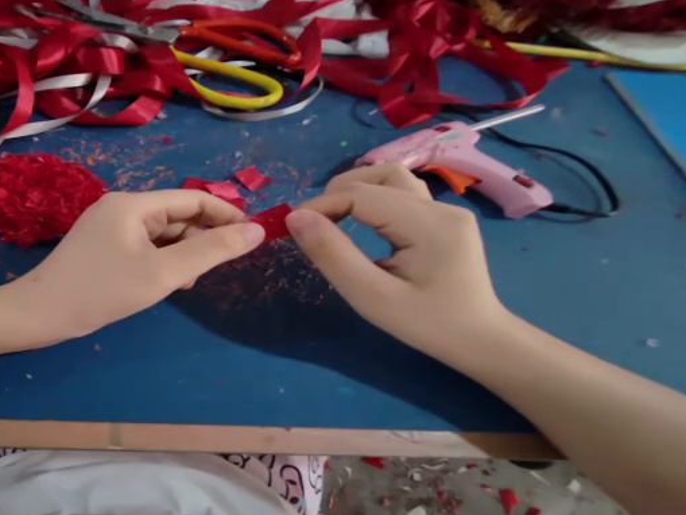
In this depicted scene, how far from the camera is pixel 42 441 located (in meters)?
0.166

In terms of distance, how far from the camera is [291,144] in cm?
35.0

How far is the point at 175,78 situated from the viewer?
31.3cm

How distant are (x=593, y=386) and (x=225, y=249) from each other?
0.625ft

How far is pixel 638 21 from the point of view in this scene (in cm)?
55.9

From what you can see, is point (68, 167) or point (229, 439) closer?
point (229, 439)

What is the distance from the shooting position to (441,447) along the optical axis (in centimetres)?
26.7

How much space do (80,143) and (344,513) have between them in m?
1.188

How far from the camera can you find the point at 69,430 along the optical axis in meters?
0.175

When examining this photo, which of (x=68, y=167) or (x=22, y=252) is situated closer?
(x=22, y=252)

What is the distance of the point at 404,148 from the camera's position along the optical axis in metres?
0.353

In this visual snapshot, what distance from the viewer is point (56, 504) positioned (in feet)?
0.858

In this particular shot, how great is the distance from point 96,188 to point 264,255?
0.405 feet

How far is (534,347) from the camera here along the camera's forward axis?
9.94 inches

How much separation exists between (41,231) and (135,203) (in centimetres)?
8.6

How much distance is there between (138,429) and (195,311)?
9.1 cm

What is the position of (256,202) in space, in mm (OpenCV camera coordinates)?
(-57, -51, 300)

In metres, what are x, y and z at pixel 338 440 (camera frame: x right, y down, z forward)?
(-0.002, 0.130, 0.241)

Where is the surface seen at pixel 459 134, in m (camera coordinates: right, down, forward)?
(0.075, -0.120, 0.389)

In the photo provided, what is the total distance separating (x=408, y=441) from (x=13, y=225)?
0.904 ft
